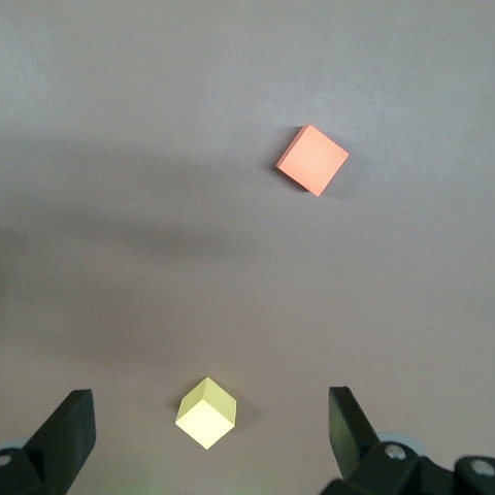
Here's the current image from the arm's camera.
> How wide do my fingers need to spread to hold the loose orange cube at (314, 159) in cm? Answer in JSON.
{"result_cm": 6.4}
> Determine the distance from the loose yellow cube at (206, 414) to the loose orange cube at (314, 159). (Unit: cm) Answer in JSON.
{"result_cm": 37.8}
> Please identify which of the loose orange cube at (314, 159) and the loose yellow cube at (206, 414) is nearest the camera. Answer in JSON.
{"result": "loose orange cube"}
